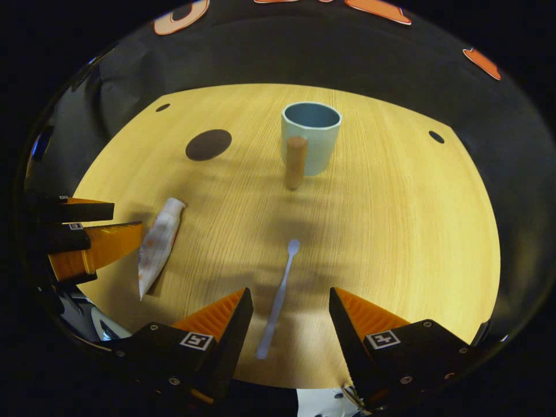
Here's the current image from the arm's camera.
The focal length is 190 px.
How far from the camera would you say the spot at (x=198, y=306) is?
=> 18 cm
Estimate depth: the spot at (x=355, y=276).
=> 19 cm
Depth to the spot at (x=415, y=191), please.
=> 24 cm
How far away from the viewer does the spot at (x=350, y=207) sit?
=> 23 cm
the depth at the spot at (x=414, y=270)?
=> 19 cm
